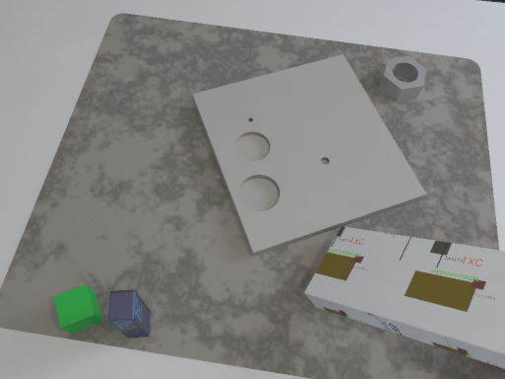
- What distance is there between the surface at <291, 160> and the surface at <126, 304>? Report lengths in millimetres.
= 190
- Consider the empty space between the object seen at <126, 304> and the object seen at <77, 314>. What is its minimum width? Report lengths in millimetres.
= 19
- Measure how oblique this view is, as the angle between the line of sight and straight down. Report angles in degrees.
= 27
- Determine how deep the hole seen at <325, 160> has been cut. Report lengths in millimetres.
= 5
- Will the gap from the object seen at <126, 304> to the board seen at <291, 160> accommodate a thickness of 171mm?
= no
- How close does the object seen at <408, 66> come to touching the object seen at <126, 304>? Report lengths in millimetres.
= 300
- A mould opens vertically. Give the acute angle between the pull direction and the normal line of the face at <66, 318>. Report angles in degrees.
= 1
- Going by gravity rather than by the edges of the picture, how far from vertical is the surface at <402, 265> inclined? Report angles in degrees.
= 50
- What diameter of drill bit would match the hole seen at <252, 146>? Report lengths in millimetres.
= 32
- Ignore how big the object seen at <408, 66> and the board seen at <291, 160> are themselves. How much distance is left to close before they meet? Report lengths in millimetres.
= 19
